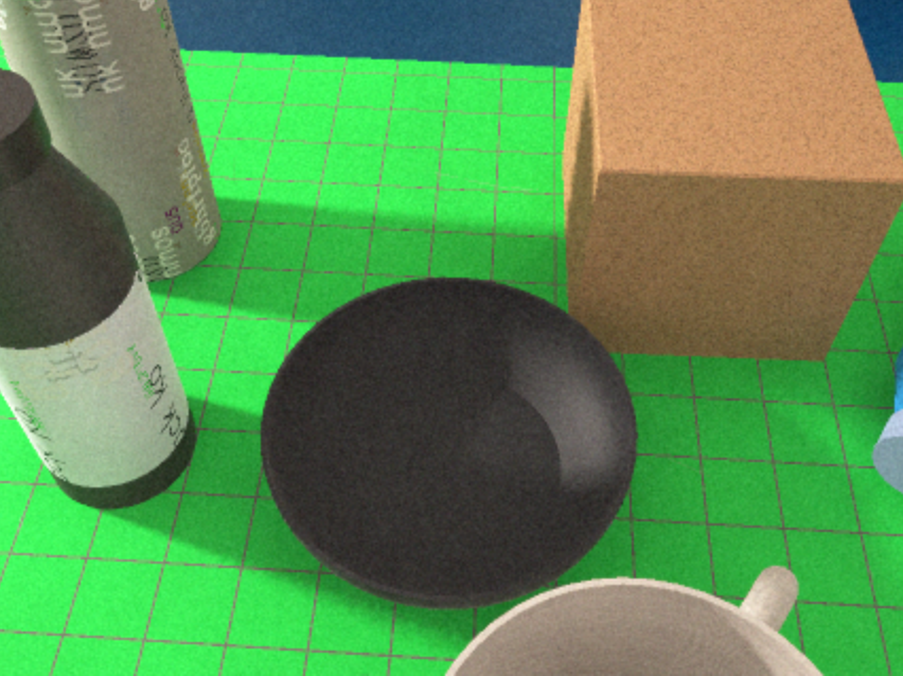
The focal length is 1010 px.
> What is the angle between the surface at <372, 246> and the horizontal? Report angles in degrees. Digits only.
0
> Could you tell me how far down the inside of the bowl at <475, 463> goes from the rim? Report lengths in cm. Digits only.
2.7
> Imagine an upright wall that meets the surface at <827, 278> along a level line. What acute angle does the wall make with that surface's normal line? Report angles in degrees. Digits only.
90
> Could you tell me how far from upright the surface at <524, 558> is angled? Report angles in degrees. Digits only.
58
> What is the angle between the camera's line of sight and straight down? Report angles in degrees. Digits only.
37
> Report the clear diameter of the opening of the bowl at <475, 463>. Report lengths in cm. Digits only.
11.3
